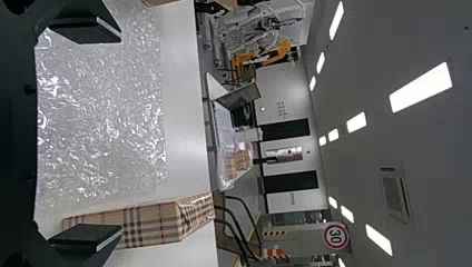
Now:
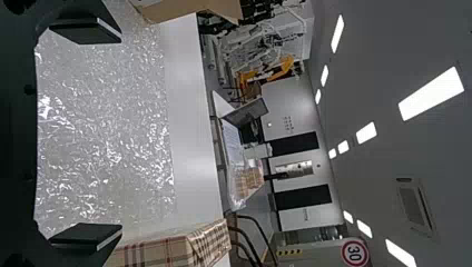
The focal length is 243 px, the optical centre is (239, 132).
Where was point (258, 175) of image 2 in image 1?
[248, 157]
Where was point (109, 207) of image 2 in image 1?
[108, 177]
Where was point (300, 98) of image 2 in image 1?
[295, 84]
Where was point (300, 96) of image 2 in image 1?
[295, 82]
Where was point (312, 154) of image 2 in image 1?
[302, 140]
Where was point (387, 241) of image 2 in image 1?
[367, 226]
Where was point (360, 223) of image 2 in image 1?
[343, 208]
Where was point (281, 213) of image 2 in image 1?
[268, 196]
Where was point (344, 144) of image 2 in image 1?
[334, 132]
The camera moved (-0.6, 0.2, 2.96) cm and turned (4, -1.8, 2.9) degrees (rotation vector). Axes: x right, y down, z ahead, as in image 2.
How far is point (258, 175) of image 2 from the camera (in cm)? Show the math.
Same point in image 1: (248, 157)
Lens distortion: small
With the camera's turn undone = (248, 157) rotated by (-4, 1.8, -2.9) degrees = (257, 174)
Disparity in x = 257 - 258 = -1 px, too small to triangulate
Estimated depth ≈ 133.0 cm
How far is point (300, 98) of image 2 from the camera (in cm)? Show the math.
Same point in image 1: (295, 84)
Lens distortion: small
With the camera's turn undone = (295, 84) rotated by (-4, 1.8, -2.9) degrees = (300, 98)
Disparity in x = 300 - 300 = 0 px, too small to triangulate
Estimated depth ≈ 1046.0 cm
